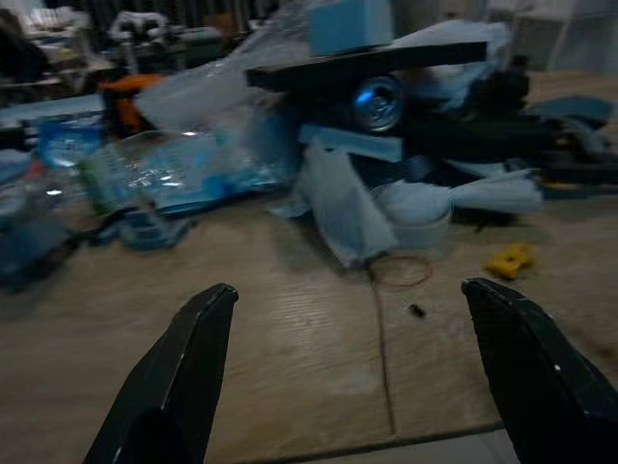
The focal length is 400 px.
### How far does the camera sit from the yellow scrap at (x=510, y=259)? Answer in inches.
About 12.8in from the camera.

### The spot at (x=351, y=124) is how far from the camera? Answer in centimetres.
Close to 41.0cm.

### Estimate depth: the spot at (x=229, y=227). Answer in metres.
Around 0.390m.

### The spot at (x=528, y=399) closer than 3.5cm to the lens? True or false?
False

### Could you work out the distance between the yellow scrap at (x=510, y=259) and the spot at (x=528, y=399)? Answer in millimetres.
It comes to 274mm.

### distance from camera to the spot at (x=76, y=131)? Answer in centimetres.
Approximately 50.9cm.

